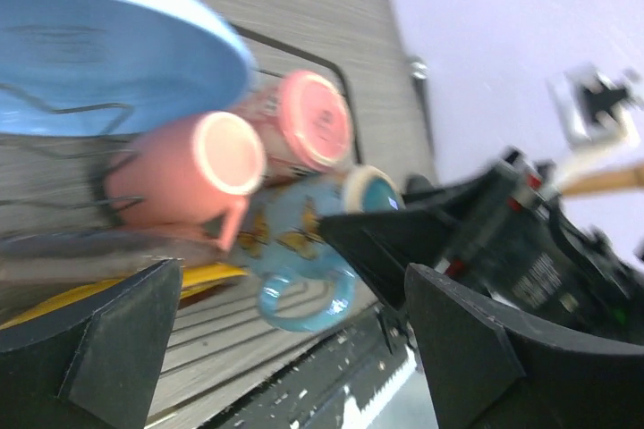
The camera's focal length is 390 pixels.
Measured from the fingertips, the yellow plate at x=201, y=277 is 8.3 cm away.
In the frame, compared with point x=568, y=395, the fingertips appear higher.
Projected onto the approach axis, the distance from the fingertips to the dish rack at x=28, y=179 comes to 11.7 cm.
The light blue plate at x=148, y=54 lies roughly 17.3 cm from the fingertips.
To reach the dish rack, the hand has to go left.
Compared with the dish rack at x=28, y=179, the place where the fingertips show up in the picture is lower.
